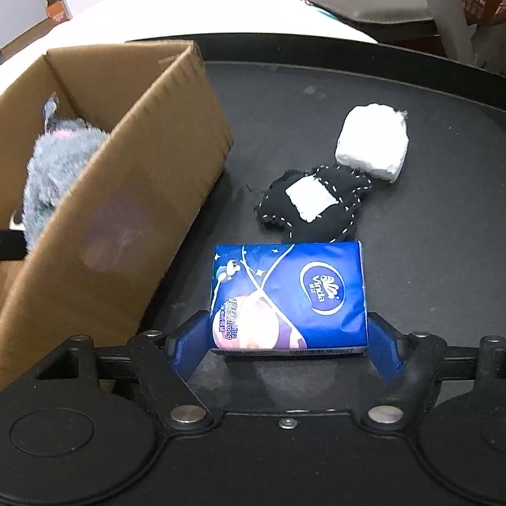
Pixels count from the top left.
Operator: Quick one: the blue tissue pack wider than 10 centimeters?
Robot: no
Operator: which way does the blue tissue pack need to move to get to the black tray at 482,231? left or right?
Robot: right
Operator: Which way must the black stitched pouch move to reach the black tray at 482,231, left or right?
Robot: right
